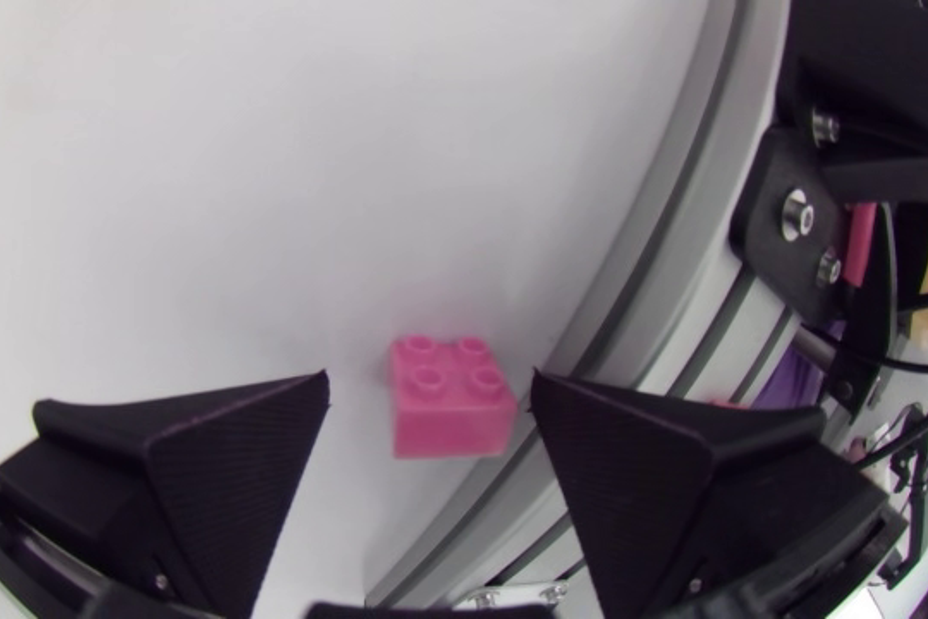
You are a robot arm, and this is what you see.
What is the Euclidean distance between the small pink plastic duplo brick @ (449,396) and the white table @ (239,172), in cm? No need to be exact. Close to 8 cm.
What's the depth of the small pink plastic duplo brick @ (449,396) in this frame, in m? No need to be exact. About 0.10 m from the camera.
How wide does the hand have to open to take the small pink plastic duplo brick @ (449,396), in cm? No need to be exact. That'd be about 3 cm.
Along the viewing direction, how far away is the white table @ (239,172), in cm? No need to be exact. It's roughly 9 cm from the lens.
